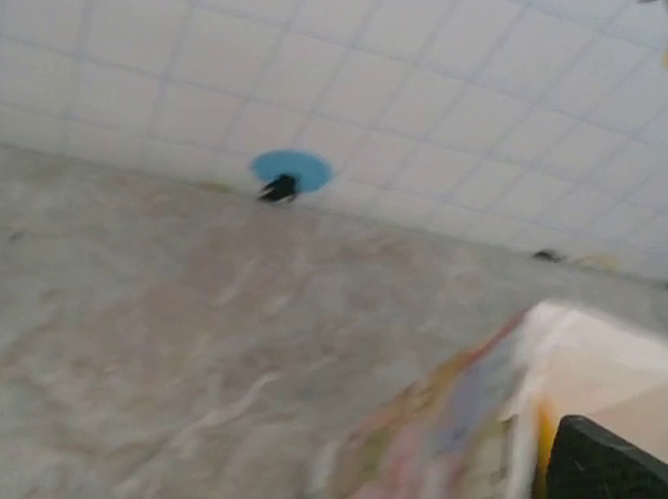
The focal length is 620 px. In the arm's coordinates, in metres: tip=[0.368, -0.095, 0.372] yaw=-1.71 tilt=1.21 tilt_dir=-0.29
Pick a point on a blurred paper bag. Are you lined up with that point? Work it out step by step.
Blurred paper bag: pixel (465, 466)
Where the gripper would land if it went straight down: below the image
Gap right in the image ≈ 0.147 m
Gap up in the image ≈ 0.061 m
Image right, in the arm's axes = (cos(yaw), sin(yaw)) = (cos(-1.71), sin(-1.71)) = (-0.139, -0.990)
Image up, in the arm's axes = (-sin(yaw), cos(yaw)) = (0.990, -0.139)
Move = gap right × image right + gap up × image up = 0.147 × (-0.139, -0.990) + 0.061 × (0.990, -0.139) = (0.040, -0.154) m
Target = tip + move = (0.368, -0.095) + (0.040, -0.154) = (0.408, -0.249) m
Length of the move = √(0.040² + (-0.154)²) = 0.159 m
Lined up (within 0.02 m)? 0.159 ≥ 0.02, so no
